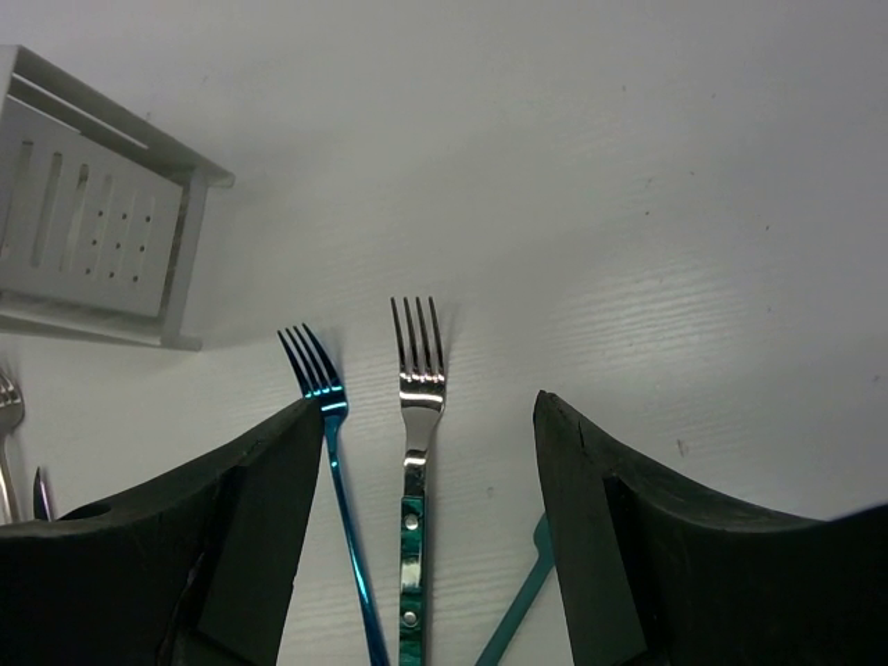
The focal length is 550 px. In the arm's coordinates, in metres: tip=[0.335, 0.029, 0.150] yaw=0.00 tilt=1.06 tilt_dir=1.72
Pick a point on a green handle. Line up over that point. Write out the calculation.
Green handle: at (412, 550)
Going straight down, the gripper lands at: (506, 415)
Error right in the picture ≈ -0.048 m
Error up in the picture ≈ -0.065 m
Picture right, in the arm's axes = (cos(yaw), sin(yaw)) = (cos(0.00), sin(0.00)) = (1.000, 0.000)
Picture up, in the arm's axes = (-sin(yaw), cos(yaw)) = (0.000, 1.000)
Move = error right × picture right + error up × picture up = -0.048 × (1.000, 0.000) + (-0.065) × (0.000, 1.000) = (-0.048, -0.065) m
New position = tip + move = (0.335, 0.029) + (-0.048, -0.065) = (0.287, -0.036) m
Length of the move = √((-0.048)² + (-0.065)²) = 0.081 m
Lined up to begin with (within 0.02 m)? 0.081 ≥ 0.02, so no
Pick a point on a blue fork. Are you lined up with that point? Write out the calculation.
Blue fork: at (337, 473)
Going straight down, the gripper lands at: (506, 415)
Error right in the picture ≈ -0.090 m
Error up in the picture ≈ -0.029 m
Picture right, in the arm's axes = (cos(yaw), sin(yaw)) = (cos(0.00), sin(0.00)) = (1.000, 0.000)
Picture up, in the arm's axes = (-sin(yaw), cos(yaw)) = (0.000, 1.000)
Move = error right × picture right + error up × picture up = -0.090 × (1.000, 0.000) + (-0.029) × (0.000, 1.000) = (-0.090, -0.029) m
New position = tip + move = (0.335, 0.029) + (-0.090, -0.029) = (0.245, 0.000) m
Length of the move = √((-0.090)² + (-0.029)²) = 0.095 m
Lined up (within 0.02 m)? 0.095 ≥ 0.02, so no
